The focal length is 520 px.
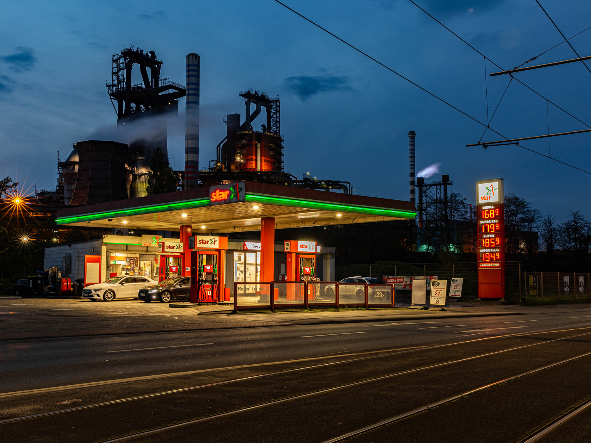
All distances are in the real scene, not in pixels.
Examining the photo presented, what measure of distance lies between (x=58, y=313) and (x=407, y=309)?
17738 millimetres

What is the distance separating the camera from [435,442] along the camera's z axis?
17.3ft

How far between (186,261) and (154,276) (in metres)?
8.54

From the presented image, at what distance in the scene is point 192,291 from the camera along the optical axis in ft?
90.4

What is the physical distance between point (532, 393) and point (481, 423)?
2.06 meters

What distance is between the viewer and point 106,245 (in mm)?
35594

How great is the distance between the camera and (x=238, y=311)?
23.0 metres

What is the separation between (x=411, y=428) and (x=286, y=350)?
646 centimetres

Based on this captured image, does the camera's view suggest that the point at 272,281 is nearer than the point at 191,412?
No

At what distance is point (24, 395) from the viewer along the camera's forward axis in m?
7.09

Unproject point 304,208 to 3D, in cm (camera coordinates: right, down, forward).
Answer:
(47, -69, 2673)

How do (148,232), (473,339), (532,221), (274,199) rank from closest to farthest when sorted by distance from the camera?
(473,339)
(274,199)
(148,232)
(532,221)

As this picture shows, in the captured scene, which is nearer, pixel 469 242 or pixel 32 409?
pixel 32 409

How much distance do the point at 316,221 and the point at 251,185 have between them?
11971mm

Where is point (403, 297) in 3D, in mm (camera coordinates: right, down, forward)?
(8691, 6163, 41500)

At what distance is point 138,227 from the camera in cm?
3994

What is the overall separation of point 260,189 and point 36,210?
5252 cm

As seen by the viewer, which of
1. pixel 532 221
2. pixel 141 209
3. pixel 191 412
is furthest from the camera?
pixel 532 221

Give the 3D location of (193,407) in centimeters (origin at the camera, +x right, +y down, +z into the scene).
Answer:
(-129, 236, 652)

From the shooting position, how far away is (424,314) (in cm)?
2503

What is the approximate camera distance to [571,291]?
42.4 metres

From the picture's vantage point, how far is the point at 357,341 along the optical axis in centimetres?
1371

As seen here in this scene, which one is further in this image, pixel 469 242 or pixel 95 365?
pixel 469 242
